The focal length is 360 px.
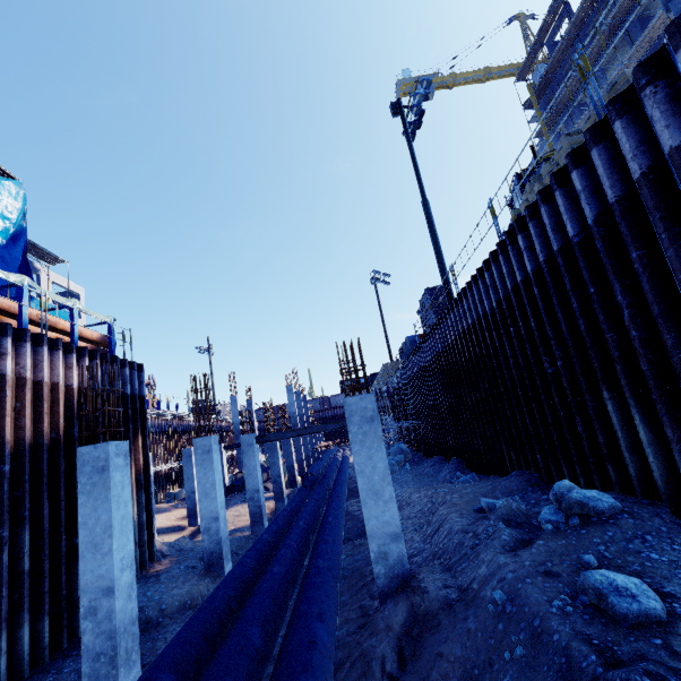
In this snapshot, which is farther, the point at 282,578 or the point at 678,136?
the point at 282,578

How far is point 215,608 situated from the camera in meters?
5.50

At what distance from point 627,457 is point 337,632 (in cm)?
576

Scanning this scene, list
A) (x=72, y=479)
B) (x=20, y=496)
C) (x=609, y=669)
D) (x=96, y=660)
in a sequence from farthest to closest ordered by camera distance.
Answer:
(x=72, y=479) → (x=20, y=496) → (x=96, y=660) → (x=609, y=669)

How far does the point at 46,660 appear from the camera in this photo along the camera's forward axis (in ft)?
25.1

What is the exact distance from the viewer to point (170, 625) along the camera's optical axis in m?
8.31

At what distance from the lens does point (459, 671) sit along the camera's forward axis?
4172 mm

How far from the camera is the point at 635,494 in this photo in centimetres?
605

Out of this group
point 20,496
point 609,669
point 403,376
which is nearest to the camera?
point 609,669

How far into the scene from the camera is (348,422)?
6631 millimetres

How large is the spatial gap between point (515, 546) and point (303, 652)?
363cm

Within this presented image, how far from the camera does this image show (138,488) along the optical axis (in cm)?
1211

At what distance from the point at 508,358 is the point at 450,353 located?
185 inches

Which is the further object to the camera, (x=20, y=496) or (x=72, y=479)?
(x=72, y=479)

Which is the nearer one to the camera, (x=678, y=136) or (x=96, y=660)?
(x=678, y=136)

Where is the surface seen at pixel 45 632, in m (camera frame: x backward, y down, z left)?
(-7.75, 6.38, 6.41)

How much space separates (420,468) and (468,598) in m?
14.6

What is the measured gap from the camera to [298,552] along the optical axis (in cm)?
778

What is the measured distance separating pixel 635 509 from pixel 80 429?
12.6 meters

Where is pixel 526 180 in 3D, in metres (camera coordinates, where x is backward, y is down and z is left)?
(-13.11, -5.73, -6.69)

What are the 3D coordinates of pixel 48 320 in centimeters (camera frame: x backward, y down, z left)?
(-1067, -57, 859)

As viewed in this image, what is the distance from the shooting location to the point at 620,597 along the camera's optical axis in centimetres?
370

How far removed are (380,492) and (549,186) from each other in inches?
256
